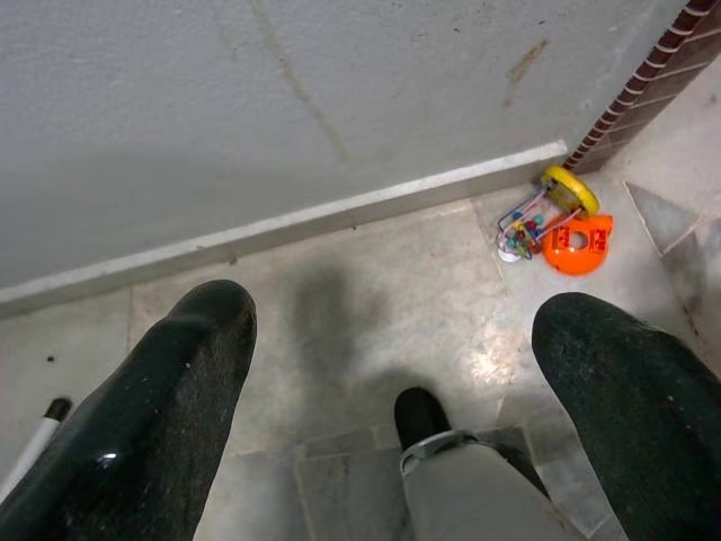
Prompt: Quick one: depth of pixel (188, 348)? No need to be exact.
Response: about 7 centimetres

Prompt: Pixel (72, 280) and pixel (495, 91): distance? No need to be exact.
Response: about 62 centimetres

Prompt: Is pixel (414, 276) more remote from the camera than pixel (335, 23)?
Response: yes

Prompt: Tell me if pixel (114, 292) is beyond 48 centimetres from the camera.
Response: yes

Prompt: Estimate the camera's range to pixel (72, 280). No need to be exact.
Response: about 66 centimetres

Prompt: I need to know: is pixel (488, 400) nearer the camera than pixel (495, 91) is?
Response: no

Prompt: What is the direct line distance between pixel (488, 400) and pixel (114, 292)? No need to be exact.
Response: about 61 centimetres

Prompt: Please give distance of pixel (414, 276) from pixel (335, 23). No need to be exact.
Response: about 44 centimetres

